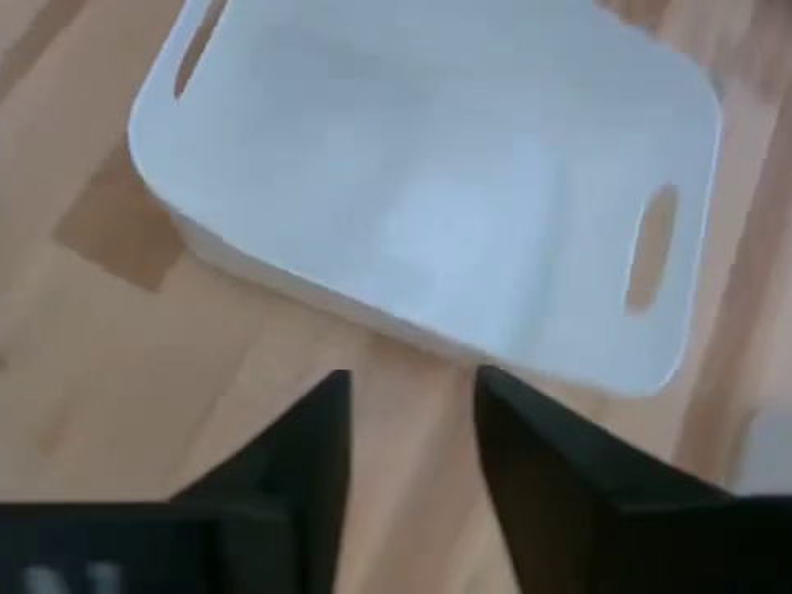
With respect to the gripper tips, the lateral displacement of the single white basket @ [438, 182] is 3.2 centimetres to the right.
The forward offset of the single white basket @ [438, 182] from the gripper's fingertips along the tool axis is 18.3 centimetres.
